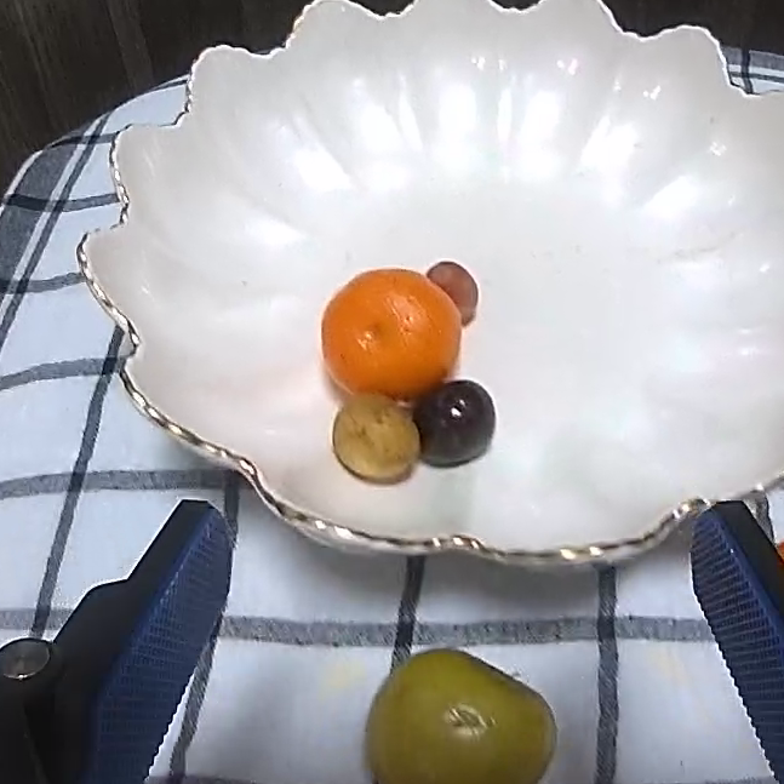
The 3D distance between the white scalloped bowl @ (590,169) and the green fruit @ (458,733) comes to two hundred fifty-seven millimetres.
Checking the dark plum @ (456,421) against the green fruit @ (458,733), the one with less depth is the green fruit.
A grasp on the yellowish fruit @ (373,438) requires a jaw opening of about twenty-seven millimetres.
